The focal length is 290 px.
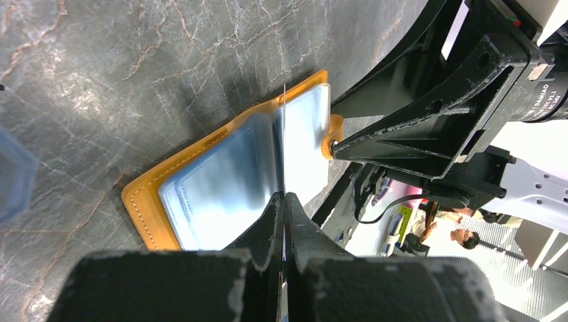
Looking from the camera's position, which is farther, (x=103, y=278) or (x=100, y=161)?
(x=100, y=161)

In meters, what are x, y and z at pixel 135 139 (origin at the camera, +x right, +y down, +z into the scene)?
(-0.061, -0.009, 0.116)

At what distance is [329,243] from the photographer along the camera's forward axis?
0.081 meters

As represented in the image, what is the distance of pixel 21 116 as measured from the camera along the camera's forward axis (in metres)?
0.085

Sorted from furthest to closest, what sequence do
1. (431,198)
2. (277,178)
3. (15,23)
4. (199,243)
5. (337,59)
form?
(431,198) → (337,59) → (277,178) → (199,243) → (15,23)

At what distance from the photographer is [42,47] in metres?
0.084

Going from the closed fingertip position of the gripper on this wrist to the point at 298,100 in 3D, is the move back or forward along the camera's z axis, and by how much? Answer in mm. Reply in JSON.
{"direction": "forward", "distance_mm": 41}

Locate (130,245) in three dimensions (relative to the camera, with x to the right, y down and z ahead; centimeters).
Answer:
(-7.1, 3.7, 12.9)

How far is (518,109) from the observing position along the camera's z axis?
178mm

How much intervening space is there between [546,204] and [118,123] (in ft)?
1.388

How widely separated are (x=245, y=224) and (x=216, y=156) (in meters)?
0.053

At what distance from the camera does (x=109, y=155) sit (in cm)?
10.9

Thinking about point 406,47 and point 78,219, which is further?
point 406,47

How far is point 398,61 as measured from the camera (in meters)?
0.204

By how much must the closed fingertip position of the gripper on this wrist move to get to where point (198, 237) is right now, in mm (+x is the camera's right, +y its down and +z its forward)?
(-45, 21, 2)

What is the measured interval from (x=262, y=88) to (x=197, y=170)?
0.064 metres

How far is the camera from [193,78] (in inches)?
5.10

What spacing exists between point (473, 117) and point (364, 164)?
228 mm

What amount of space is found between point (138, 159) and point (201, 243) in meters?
0.059

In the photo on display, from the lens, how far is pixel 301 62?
0.638 ft

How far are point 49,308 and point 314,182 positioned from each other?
17.4cm

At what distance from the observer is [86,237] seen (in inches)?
4.38

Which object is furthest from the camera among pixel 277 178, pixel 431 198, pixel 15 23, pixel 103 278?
pixel 431 198

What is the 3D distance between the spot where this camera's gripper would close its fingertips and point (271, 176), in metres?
0.039

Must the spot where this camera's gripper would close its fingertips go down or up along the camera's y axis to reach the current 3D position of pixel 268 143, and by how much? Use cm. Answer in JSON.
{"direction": "up", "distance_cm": 3.0}

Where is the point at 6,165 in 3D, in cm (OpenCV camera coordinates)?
(-8.4, 0.1, 8.5)

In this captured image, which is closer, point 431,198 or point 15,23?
point 15,23
